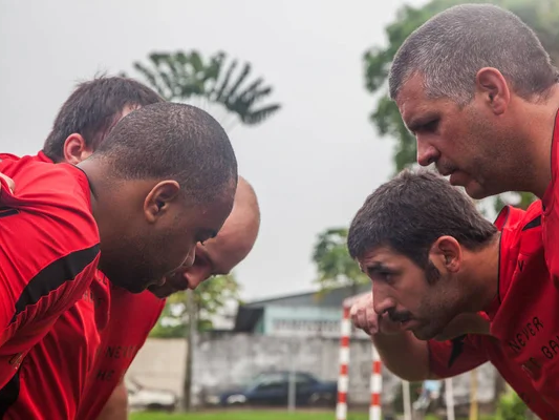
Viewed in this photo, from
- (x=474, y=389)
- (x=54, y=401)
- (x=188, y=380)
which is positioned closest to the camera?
(x=54, y=401)

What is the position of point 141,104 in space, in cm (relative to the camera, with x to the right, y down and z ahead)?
(-64, -49, 379)

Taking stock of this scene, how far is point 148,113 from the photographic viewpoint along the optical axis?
288cm

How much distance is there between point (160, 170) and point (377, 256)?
1253 mm

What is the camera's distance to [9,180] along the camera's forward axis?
2410 millimetres

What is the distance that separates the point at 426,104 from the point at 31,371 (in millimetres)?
1764

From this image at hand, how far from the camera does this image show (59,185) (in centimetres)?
242

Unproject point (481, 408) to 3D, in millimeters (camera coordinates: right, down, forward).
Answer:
(5859, 5753, 23478)

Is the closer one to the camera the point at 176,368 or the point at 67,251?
the point at 67,251

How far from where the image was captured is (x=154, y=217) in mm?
2741

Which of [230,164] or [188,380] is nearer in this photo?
[230,164]

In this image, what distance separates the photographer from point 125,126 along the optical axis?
2860mm

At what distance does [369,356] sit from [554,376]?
67.1ft

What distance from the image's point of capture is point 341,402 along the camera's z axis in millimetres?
10442

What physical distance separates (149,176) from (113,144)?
203 millimetres

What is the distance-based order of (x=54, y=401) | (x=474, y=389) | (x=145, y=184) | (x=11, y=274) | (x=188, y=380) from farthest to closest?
1. (x=188, y=380)
2. (x=474, y=389)
3. (x=54, y=401)
4. (x=145, y=184)
5. (x=11, y=274)

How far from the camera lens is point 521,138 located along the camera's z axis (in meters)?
2.75

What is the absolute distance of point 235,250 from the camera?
4062 millimetres

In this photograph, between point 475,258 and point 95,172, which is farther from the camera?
point 475,258

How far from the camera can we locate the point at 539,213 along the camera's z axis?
3239mm

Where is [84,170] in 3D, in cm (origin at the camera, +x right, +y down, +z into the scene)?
(-65, -13, 273)

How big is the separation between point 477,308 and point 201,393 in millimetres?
23594

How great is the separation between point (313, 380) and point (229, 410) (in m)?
2.95
